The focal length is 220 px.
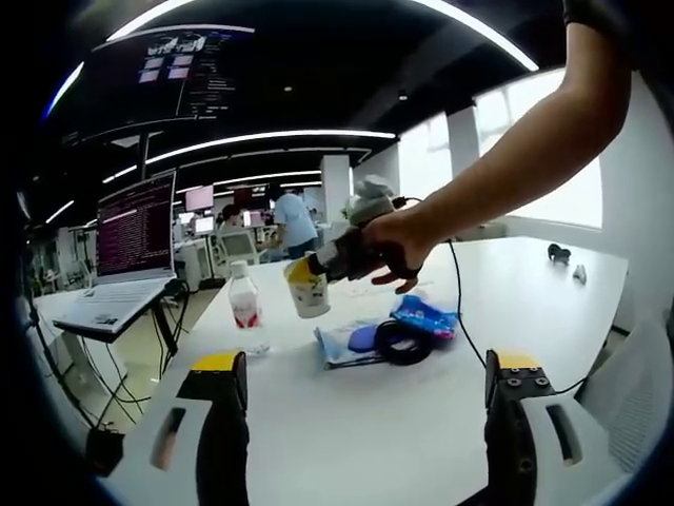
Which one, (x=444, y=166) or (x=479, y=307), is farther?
(x=444, y=166)

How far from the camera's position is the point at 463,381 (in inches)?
10.83

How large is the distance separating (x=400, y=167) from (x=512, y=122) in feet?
9.882

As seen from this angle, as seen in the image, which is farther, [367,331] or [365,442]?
[367,331]

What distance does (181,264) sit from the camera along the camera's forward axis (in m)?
2.523

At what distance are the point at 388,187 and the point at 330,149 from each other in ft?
18.671

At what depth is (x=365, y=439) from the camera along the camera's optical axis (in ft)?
0.652

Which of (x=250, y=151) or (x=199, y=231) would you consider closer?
(x=199, y=231)

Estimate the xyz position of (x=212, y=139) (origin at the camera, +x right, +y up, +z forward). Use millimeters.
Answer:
(-2845, 2327, 3149)

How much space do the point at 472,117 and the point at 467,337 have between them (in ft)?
10.946

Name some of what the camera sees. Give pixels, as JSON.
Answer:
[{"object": "white table", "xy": [548, 316]}, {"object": "water bottle", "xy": [245, 306]}]

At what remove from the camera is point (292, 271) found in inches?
12.80

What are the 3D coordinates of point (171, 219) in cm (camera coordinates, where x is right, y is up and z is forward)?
(-41.9, 9.0, 35.9)

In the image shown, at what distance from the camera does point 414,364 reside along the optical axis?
33.4cm

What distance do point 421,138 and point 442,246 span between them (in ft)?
11.347

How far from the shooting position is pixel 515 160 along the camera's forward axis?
18.1 cm

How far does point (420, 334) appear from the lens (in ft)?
1.322

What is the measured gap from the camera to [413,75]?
2.156m
